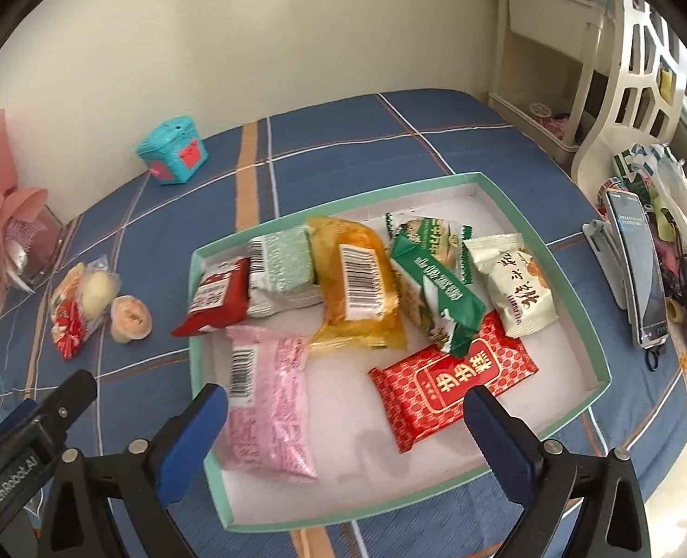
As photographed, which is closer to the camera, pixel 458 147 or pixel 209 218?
pixel 209 218

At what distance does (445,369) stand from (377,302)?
6.5 centimetres

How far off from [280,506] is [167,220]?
0.34m

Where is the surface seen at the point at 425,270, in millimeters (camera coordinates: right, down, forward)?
(51, -6, 172)

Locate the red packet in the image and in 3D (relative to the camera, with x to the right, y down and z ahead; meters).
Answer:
(454,379), at (0.072, 0.064, 0.166)

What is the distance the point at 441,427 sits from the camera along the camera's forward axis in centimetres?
15.2

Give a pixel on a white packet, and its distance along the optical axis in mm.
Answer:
[514,286], 184 mm

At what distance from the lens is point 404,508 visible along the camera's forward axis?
0.442ft

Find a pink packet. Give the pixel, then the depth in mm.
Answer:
(268, 393), 151 mm

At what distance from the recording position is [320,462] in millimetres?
157

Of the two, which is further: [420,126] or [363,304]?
[420,126]

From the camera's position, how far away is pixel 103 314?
223 mm

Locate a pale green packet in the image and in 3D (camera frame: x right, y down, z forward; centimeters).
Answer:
(282, 272), at (-4.5, -0.5, 20.7)

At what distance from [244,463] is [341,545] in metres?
0.09

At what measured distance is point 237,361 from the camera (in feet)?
0.54

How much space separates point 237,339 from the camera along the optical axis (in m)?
0.18

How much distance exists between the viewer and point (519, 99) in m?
0.43

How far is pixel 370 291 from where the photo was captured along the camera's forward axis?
0.544 feet

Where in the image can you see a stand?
[608, 263]

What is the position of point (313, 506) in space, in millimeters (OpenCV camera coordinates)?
(-20, 146, 141)

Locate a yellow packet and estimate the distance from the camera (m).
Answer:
[356,286], 0.164 m

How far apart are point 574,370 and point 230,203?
37.7 cm

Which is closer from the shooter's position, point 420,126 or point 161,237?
point 161,237
